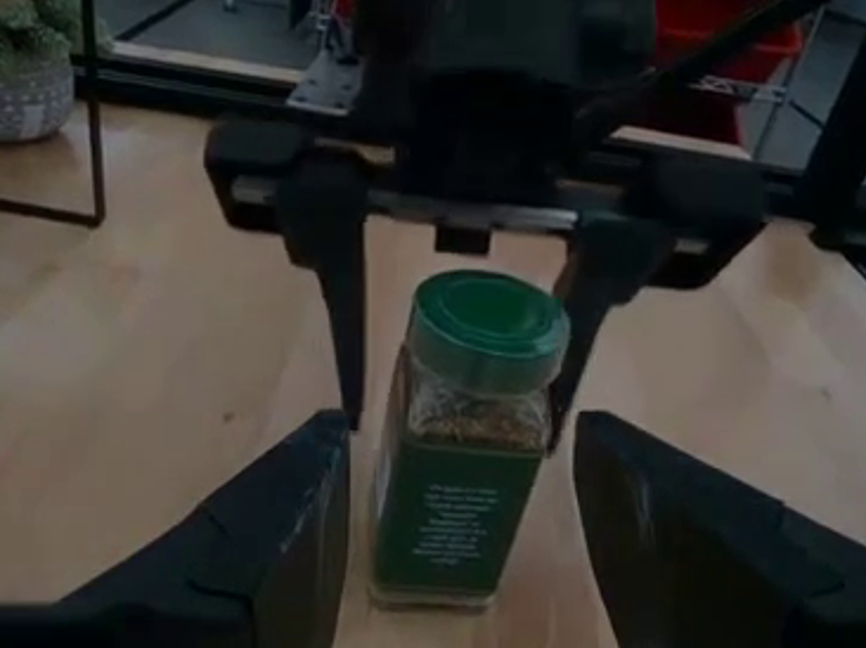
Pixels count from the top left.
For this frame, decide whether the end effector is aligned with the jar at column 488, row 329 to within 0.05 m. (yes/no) yes
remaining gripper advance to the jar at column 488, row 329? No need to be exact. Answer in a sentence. Projected onto the approach axis, the distance from the fingertips to the jar at column 488, row 329 comes to 0.09 m.
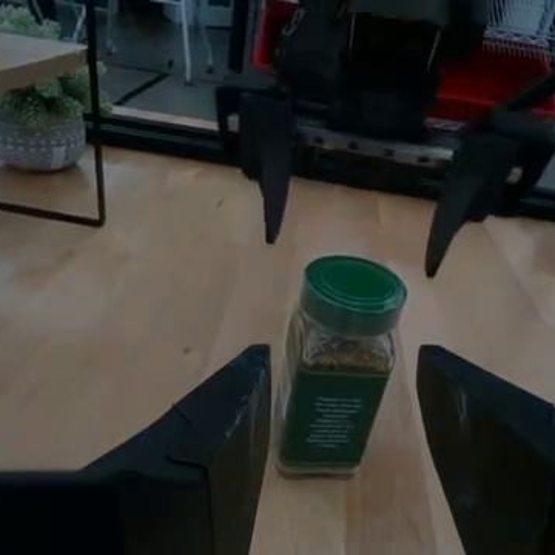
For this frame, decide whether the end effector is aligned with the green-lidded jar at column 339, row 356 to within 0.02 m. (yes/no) no
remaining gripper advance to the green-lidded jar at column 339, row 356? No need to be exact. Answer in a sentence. Projected onto the approach axis, the distance from the fingertips to the green-lidded jar at column 339, row 356 comes to 0.08 m.
